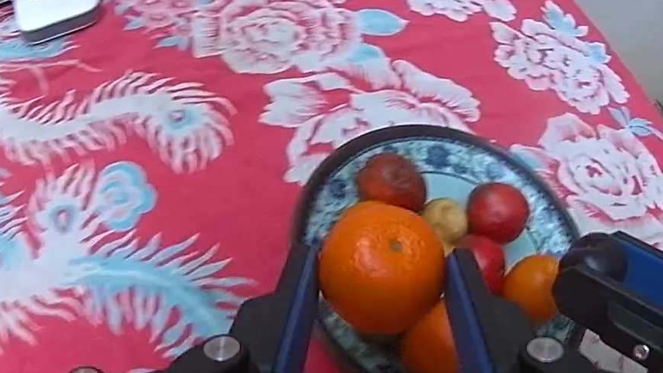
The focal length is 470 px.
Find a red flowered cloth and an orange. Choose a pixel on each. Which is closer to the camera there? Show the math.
Red flowered cloth: at (84, 197), depth: about 19.0 cm
Orange: at (381, 256), depth: about 11.1 cm
Compare the depths: 11.1 < 19.0
Answer: orange
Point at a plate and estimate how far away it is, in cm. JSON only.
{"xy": [454, 159], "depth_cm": 25.4}
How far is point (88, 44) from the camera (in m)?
0.249
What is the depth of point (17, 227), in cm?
16.9
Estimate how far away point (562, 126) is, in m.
0.310
